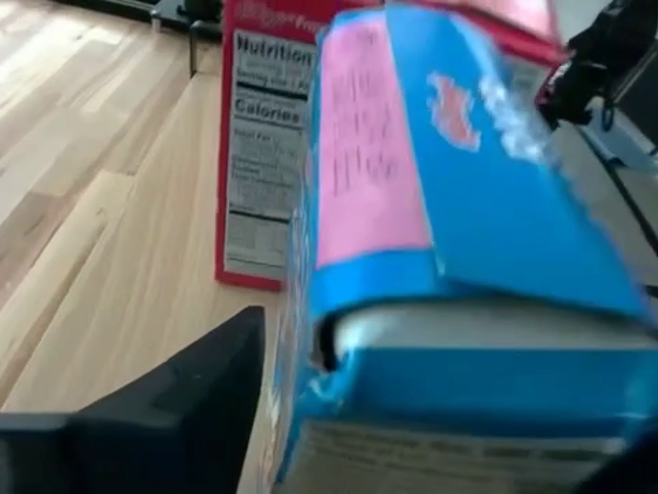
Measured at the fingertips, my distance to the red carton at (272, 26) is eight centimetres.
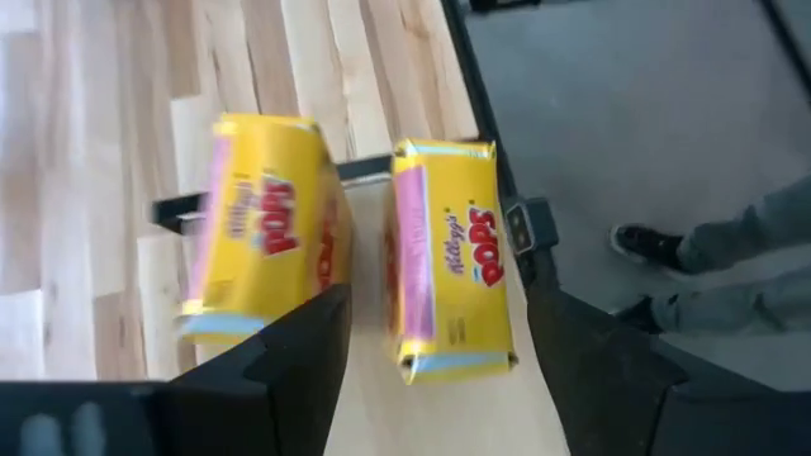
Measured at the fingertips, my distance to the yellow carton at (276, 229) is six centimetres.
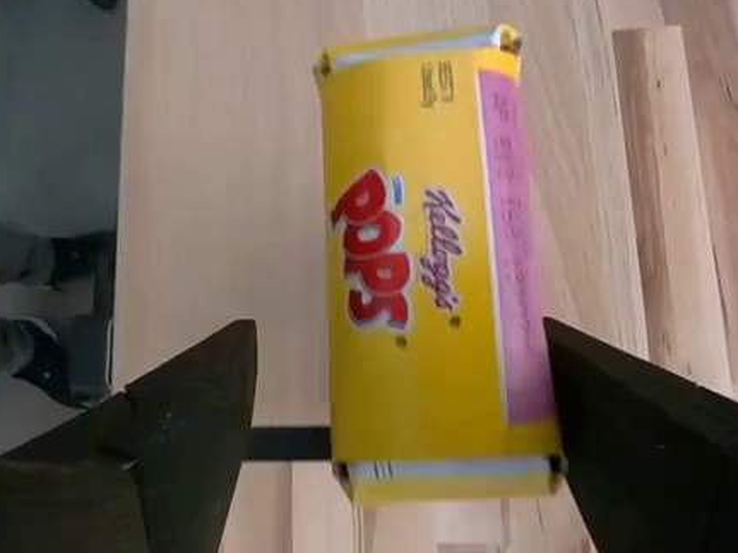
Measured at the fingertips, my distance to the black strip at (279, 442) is nine centimetres.
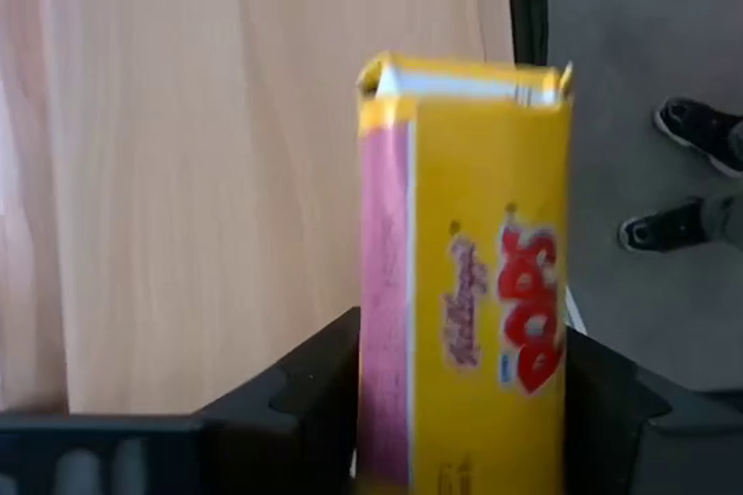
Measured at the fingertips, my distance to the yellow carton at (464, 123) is six centimetres.
